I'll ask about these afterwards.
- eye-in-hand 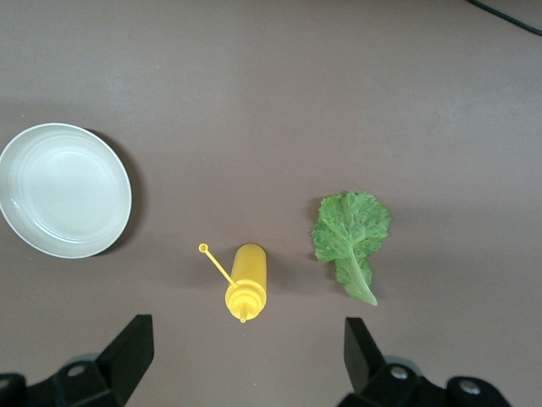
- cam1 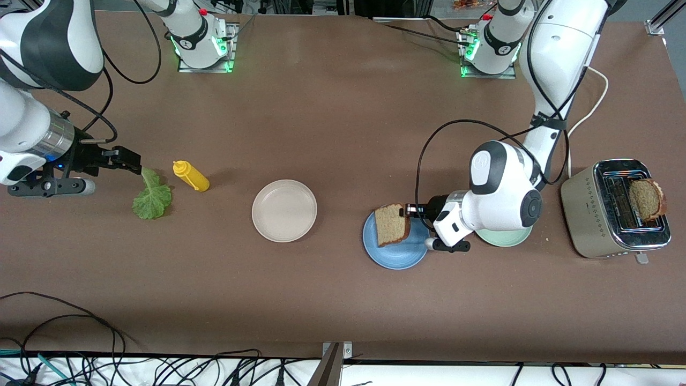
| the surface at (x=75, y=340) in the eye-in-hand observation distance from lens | 55.2 centimetres |
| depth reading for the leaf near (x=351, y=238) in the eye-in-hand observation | 48.1 centimetres |
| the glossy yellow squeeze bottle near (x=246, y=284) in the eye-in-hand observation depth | 37.8 centimetres |
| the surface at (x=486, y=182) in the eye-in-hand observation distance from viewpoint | 48.3 centimetres |
